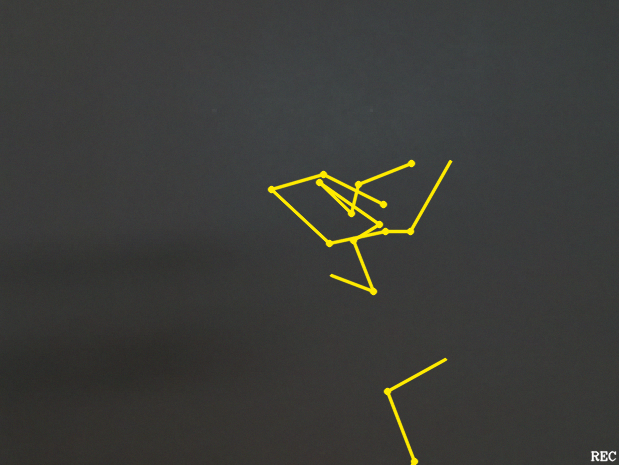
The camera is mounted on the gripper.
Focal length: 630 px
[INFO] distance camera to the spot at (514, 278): 586 mm
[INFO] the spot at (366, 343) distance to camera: 578 mm
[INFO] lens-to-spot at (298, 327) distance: 570 mm
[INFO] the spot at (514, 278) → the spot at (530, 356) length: 76 mm
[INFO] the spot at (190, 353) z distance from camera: 562 mm
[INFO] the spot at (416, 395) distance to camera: 588 mm
